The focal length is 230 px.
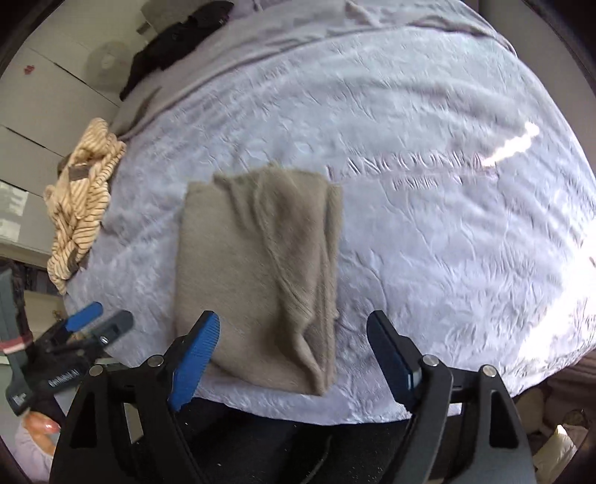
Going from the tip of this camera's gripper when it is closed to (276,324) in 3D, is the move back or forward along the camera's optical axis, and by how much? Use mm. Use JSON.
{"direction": "forward", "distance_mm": 104}

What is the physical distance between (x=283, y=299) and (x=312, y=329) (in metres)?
0.042

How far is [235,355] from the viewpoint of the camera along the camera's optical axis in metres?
0.246

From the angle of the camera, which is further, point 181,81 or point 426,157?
point 181,81

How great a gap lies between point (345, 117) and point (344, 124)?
0.65 inches

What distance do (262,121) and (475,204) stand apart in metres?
0.356

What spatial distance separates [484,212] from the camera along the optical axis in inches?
7.85

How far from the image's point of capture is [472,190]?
0.699 ft

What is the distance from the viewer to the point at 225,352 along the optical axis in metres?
0.247

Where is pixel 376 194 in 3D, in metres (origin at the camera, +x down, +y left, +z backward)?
(-0.075, -0.103, -0.266)

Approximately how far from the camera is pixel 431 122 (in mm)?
260

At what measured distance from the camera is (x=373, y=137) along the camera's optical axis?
0.954 feet

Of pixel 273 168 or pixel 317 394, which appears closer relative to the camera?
pixel 317 394

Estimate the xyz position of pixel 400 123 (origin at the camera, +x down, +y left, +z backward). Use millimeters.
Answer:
(-199, -164, -280)

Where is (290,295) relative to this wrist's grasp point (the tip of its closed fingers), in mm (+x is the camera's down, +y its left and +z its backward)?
(4, 4, -96)

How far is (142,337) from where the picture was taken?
1.139 ft

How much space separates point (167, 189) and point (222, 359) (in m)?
0.356

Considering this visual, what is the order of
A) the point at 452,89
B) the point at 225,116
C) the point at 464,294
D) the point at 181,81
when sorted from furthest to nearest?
the point at 181,81 > the point at 225,116 > the point at 452,89 > the point at 464,294

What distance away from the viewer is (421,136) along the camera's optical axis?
265 mm

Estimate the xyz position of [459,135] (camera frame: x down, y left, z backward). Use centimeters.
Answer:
(-17.0, -23.7, -23.1)

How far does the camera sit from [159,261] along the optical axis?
365mm

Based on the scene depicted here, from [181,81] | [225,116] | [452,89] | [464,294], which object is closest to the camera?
[464,294]

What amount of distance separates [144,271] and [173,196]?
15.8cm

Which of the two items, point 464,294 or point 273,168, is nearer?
point 464,294

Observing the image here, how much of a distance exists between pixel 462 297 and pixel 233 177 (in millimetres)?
344

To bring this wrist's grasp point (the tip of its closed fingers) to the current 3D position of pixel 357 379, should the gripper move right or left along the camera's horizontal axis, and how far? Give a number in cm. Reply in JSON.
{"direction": "right", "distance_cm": 6.9}

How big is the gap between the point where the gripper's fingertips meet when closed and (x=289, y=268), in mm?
110
